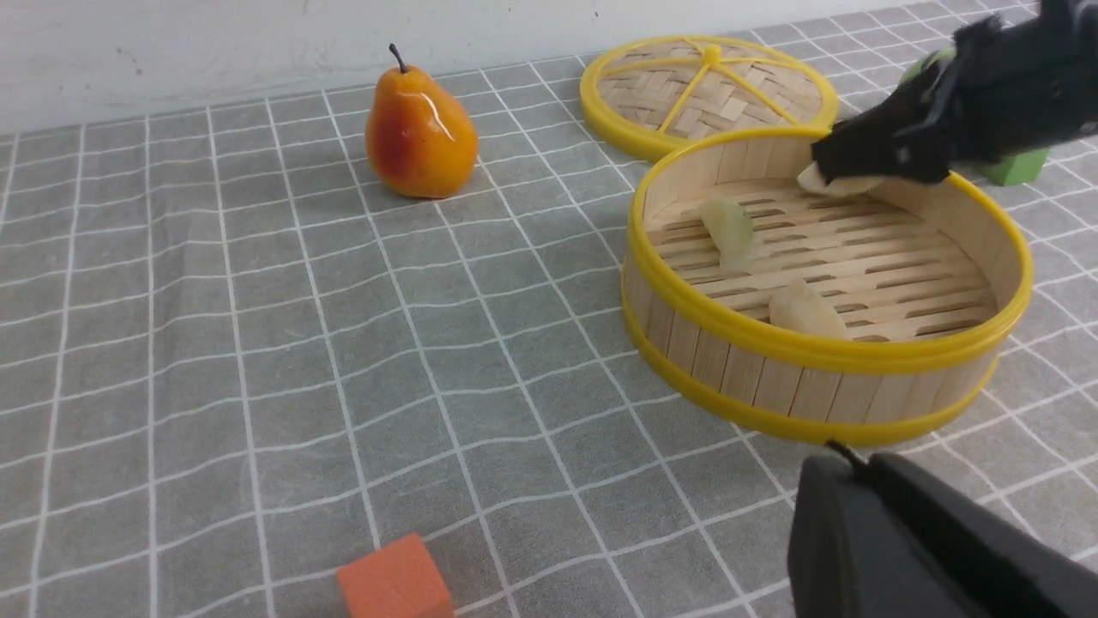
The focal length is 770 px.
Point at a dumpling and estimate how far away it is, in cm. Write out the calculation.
Location: (802, 312)
Endpoints: (771, 298), (839, 315)
Span in the image = sqrt((839 - 771)^2 + (315 - 298)^2) = 70 px
Physical span ≈ 3.7 cm
Depth = focal length * physical span / span in the image = 770 * 3.7 / 70 = 40.7 cm
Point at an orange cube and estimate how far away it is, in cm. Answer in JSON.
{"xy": [390, 582], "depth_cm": 30.5}
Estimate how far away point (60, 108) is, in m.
0.631
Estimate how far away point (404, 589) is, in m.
0.302
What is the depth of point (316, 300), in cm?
48.2
